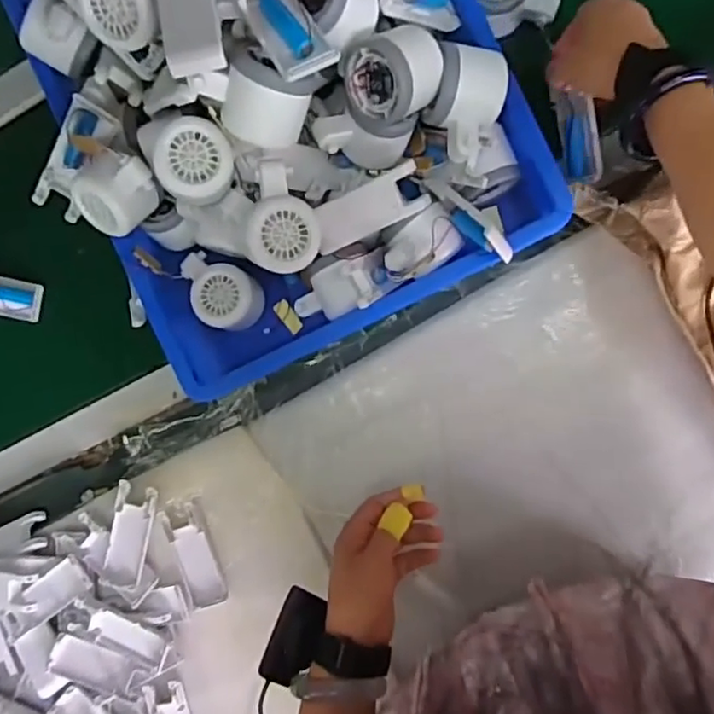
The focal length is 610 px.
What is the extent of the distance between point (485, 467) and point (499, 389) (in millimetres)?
76

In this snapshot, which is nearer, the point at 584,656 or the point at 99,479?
the point at 584,656

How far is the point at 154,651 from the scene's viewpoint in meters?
0.601

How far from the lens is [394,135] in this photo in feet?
1.643

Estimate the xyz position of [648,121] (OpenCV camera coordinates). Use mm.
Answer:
(202, -162, 431)

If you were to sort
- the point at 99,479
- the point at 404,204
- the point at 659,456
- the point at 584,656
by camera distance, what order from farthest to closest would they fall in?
the point at 99,479
the point at 659,456
the point at 404,204
the point at 584,656

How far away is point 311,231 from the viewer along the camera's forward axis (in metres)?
0.474

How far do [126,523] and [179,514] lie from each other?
5.5cm

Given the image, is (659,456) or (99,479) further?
(99,479)

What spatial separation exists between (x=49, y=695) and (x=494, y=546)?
46.9 centimetres

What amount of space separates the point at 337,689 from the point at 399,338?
1.003ft

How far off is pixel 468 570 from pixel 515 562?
0.146 feet

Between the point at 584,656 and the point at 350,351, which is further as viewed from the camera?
the point at 350,351

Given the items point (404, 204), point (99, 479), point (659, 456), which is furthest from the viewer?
point (99, 479)

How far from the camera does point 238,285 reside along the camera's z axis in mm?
548

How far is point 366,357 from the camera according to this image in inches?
23.12

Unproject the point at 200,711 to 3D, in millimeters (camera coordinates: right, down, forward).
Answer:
(-158, 358, 599)

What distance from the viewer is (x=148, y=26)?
446mm

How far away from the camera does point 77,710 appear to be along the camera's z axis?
598 mm

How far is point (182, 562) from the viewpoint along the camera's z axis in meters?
0.593

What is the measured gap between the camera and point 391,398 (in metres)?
0.583

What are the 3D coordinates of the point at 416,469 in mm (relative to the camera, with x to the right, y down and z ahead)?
(57, 108, 578)

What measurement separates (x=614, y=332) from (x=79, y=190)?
479 millimetres
